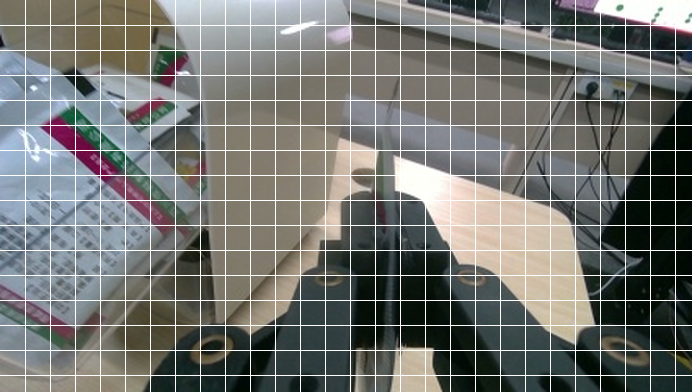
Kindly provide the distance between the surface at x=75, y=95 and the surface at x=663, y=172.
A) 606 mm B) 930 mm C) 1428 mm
C)
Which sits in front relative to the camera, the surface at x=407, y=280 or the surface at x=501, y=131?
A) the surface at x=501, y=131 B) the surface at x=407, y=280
B)
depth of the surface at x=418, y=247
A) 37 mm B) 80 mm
B)
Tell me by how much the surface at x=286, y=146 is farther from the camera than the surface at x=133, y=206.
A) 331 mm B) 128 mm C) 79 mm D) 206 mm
C)
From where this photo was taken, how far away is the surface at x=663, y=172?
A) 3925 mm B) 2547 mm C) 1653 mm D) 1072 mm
D)
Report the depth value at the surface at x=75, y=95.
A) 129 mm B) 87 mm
A)
